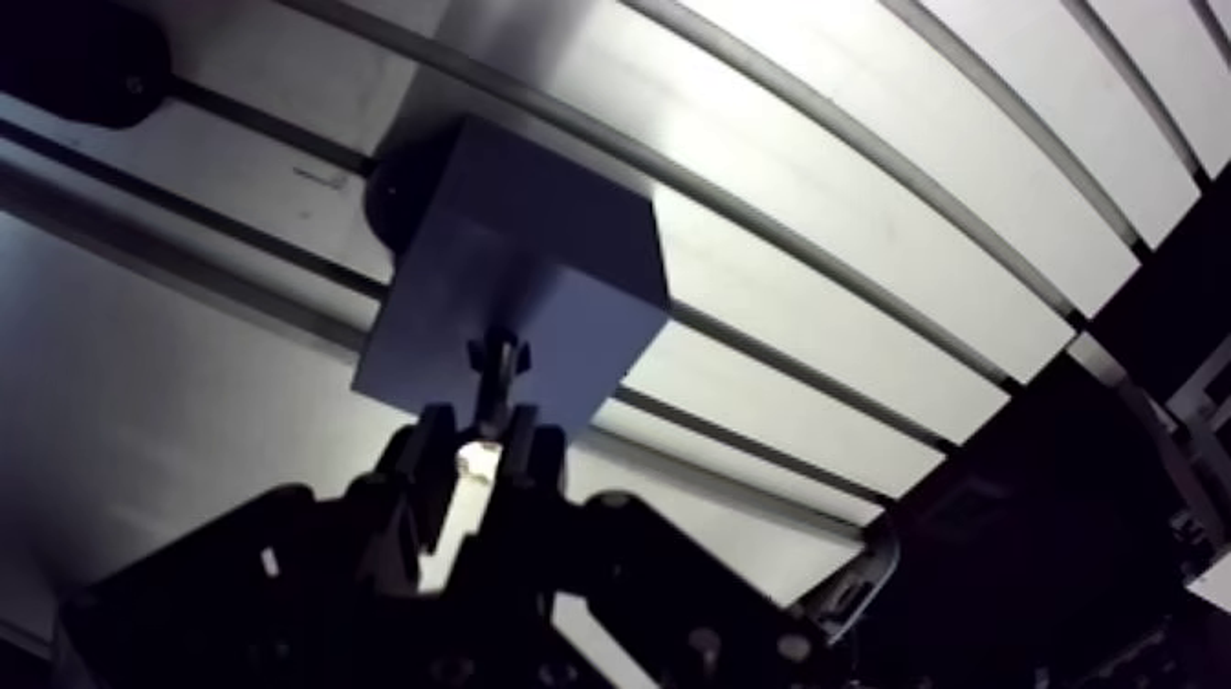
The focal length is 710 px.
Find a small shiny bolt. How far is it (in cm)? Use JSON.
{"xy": [792, 644], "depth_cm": 9.3}
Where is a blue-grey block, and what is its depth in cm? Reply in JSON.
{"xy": [522, 237], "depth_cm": 18.5}
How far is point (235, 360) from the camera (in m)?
0.278
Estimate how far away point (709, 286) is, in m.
0.277
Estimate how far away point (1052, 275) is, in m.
0.275
